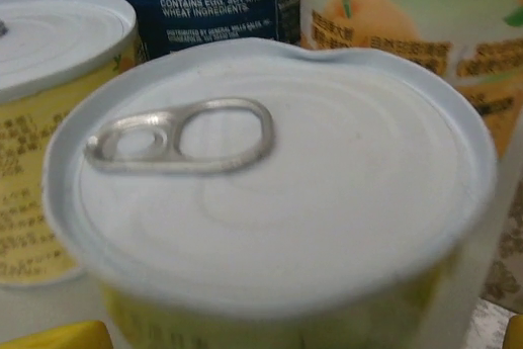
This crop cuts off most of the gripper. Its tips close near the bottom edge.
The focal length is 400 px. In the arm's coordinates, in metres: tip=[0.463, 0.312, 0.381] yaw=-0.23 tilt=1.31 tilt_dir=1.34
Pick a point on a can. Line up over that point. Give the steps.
Can: pixel (52, 44)
Spot straight below the gripper: (308, 338)
Error right in the picture: about -0.064 m
Error up in the picture: about 0.051 m
Picture right, in the arm's axes = (cos(yaw), sin(yaw)) = (cos(-0.23), sin(-0.23)) = (0.974, -0.228)
Picture up, in the arm's axes = (-sin(yaw), cos(yaw)) = (0.228, 0.974)
Move = error right * picture right + error up * picture up = -0.064 * (0.974, -0.228) + 0.051 * (0.228, 0.974) = (-0.051, 0.064) m
Target = tip + move = (0.463, 0.312) + (-0.051, 0.064) = (0.412, 0.376) m
Distance to move = sqrt((-0.051)^2 + 0.064^2) = 0.082 m
Lined up to begin with (within 0.02 m)? 0.082 >= 0.02, so no
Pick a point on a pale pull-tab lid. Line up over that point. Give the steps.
Pale pull-tab lid: pixel (164, 157)
Spot straight below the gripper: (308, 338)
Error right in the picture: about -0.023 m
Error up in the picture: about 0.004 m
Picture right, in the arm's axes = (cos(yaw), sin(yaw)) = (cos(-0.23), sin(-0.23)) = (0.974, -0.228)
Picture up, in the arm's axes = (-sin(yaw), cos(yaw)) = (0.228, 0.974)
Move = error right * picture right + error up * picture up = -0.023 * (0.974, -0.228) + 0.004 * (0.228, 0.974) = (-0.021, 0.009) m
Target = tip + move = (0.463, 0.312) + (-0.021, 0.009) = (0.442, 0.321) m
Distance to move = sqrt((-0.021)^2 + 0.009^2) = 0.023 m
Lined up to begin with (within 0.02 m)? 0.023 >= 0.02, so no
